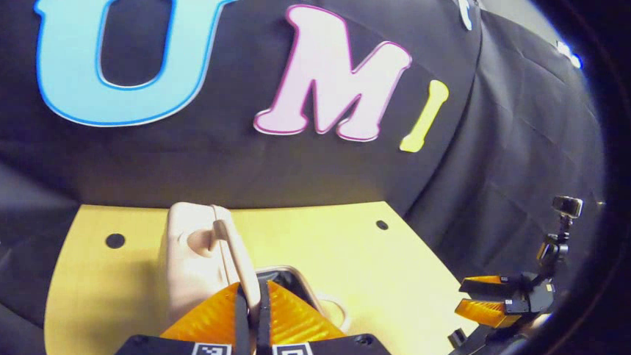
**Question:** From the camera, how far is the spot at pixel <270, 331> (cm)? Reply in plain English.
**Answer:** Along the camera's viewing axis, the spot at pixel <270, 331> is 7.6 cm out.

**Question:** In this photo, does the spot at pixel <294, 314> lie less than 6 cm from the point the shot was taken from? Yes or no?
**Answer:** no

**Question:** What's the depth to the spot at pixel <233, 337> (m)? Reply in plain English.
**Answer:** The range from the camera to the spot at pixel <233, 337> is 0.068 m.

